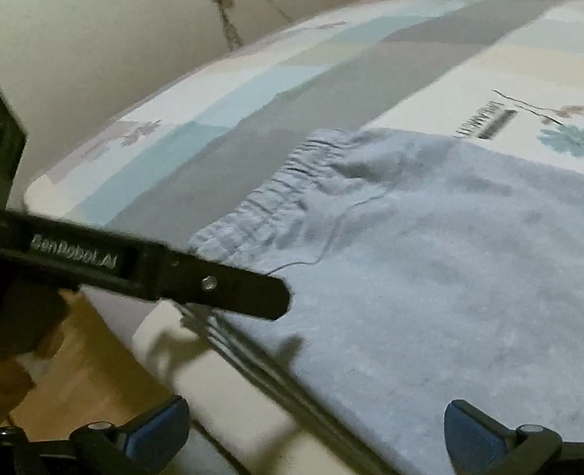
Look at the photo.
Range to the surface at (502, 413)? Answer: About 15.3 centimeters.
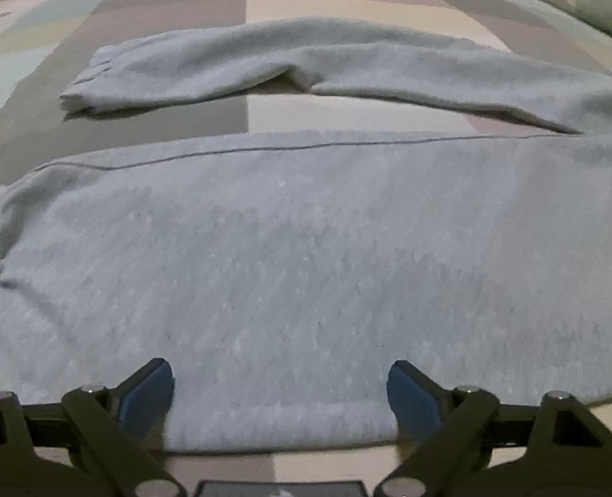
Range to the surface at (576, 59)? Answer: About 48.9 centimeters.
